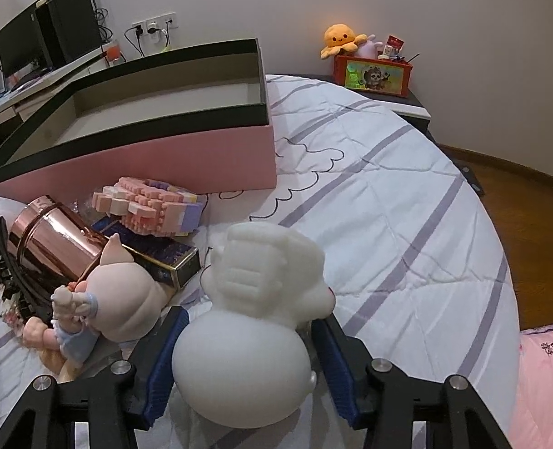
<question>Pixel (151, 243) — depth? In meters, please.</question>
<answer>About 0.137 m</answer>
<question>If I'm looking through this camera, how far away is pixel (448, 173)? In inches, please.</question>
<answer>About 7.5 in</answer>
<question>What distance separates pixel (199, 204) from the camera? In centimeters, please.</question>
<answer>About 14.9 cm</answer>
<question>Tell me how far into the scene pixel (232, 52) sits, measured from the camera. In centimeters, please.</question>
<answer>About 29.9 cm</answer>
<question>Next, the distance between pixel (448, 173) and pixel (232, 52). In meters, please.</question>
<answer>About 0.276 m</answer>
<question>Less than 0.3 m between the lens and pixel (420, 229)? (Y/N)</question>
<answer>Y</answer>
